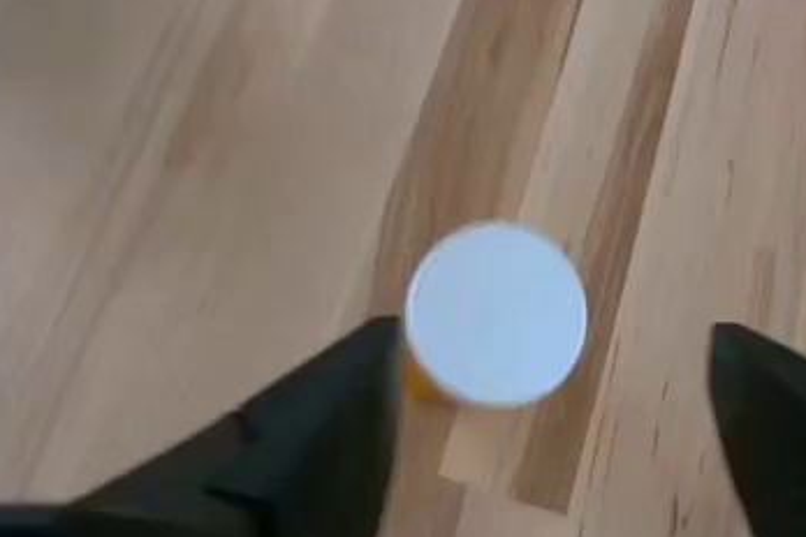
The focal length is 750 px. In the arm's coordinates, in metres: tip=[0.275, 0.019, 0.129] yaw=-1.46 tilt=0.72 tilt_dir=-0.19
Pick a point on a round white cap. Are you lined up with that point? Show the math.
Round white cap: at (496, 297)
Going straight down, the gripper lands at: (466, 410)
Gap right in the picture ≈ 0.007 m
Gap up in the picture ≈ 0.027 m
Picture right, in the arm's axes = (cos(yaw), sin(yaw)) = (cos(-1.46), sin(-1.46)) = (0.111, -0.994)
Picture up, in the arm's axes = (-sin(yaw), cos(yaw)) = (0.994, 0.111)
Move = gap right × picture right + gap up × picture up = 0.007 × (0.111, -0.994) + 0.027 × (0.994, 0.111) = (0.028, -0.004) m
Goal = tip + move = (0.275, 0.019) + (0.028, -0.004) = (0.303, 0.015) m
Length of the move = √(0.028² + (-0.004)²) = 0.028 m
Lined up (within 0.02 m)? 0.028 ≥ 0.02, so no
